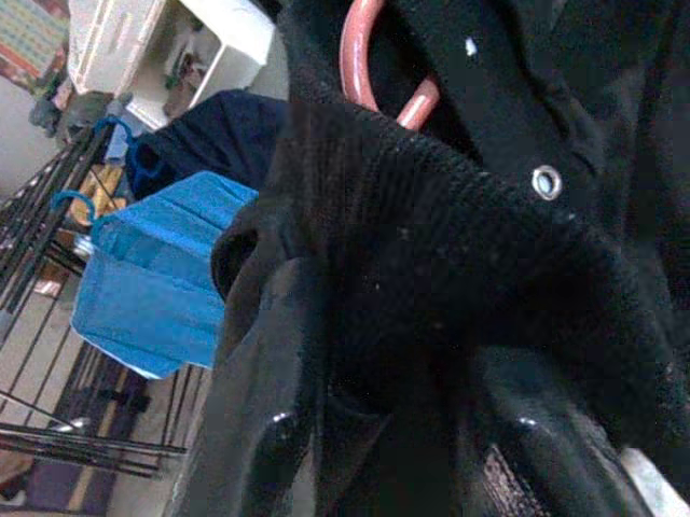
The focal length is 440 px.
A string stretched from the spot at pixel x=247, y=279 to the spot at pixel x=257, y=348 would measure 4.3 centimeters.
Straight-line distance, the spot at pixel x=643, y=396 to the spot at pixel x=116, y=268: 90.7 centimeters.
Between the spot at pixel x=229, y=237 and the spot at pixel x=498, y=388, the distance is 8.9 centimeters.
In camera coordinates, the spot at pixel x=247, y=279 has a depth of 10.6 centimeters.
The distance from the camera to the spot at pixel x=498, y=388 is 6.1 centimeters.
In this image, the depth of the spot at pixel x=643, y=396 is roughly 6.3 centimeters.
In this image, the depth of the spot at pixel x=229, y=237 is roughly 12.6 centimeters.
